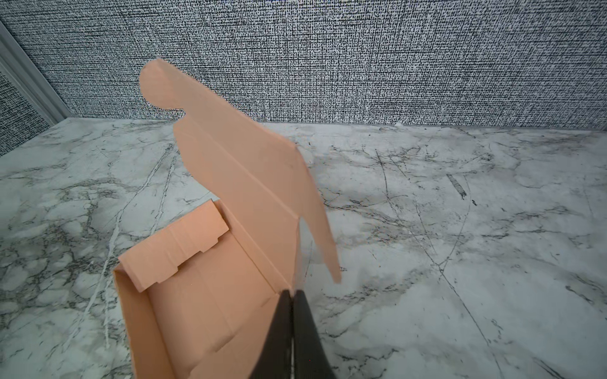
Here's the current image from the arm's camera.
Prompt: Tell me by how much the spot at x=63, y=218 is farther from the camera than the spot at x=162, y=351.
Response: around 11.8 cm

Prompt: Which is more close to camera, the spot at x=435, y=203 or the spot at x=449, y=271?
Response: the spot at x=449, y=271

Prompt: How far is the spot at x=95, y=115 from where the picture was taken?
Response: around 54.8 cm

